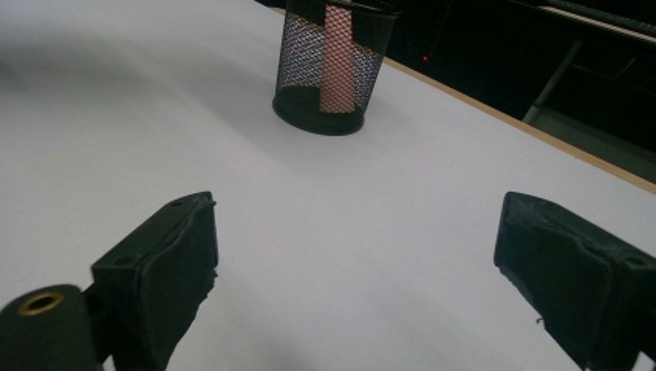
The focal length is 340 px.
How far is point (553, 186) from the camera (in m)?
0.289
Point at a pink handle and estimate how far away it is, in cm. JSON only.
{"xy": [338, 57], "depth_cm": 23.8}
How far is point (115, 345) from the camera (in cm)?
6.0
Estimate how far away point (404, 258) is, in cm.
18.5
